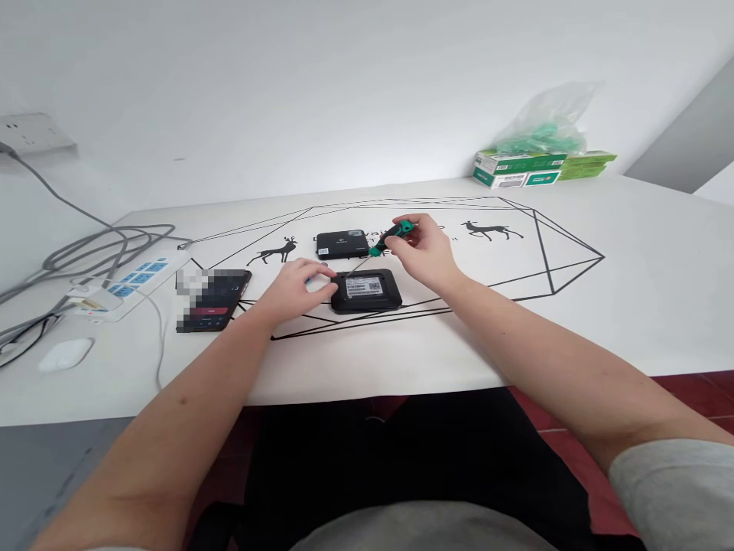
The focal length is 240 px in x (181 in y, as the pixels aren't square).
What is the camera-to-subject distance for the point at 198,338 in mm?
341

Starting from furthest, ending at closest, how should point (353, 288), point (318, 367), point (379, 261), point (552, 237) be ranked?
1. point (552, 237)
2. point (379, 261)
3. point (353, 288)
4. point (318, 367)

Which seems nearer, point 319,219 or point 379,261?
point 379,261

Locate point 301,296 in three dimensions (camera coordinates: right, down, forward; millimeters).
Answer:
(-91, 39, 323)

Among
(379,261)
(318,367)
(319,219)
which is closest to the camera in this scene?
(318,367)

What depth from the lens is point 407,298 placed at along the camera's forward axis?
392mm

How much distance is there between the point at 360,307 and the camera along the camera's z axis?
0.371 meters

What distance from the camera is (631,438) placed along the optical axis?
0.741 ft

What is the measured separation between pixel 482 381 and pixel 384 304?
167 millimetres

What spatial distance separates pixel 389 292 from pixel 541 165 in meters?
0.705

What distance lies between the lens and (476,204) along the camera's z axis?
67.3 centimetres

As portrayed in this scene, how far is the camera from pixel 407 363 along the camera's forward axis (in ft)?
0.999

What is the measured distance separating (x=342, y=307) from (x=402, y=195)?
54.9cm

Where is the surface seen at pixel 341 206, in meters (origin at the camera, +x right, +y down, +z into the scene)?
(-0.076, -0.262, 0.687)

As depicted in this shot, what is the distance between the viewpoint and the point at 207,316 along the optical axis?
362 millimetres

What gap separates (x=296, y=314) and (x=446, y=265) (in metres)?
0.213

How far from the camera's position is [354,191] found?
803mm

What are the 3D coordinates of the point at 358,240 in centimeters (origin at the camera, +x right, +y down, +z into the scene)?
(-2.1, -9.7, 51.2)

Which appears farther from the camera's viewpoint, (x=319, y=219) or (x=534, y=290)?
(x=319, y=219)

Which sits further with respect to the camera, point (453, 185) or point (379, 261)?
point (453, 185)

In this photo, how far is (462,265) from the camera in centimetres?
46.5

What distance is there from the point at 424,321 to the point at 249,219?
59.7 cm

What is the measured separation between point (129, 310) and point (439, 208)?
0.736 metres
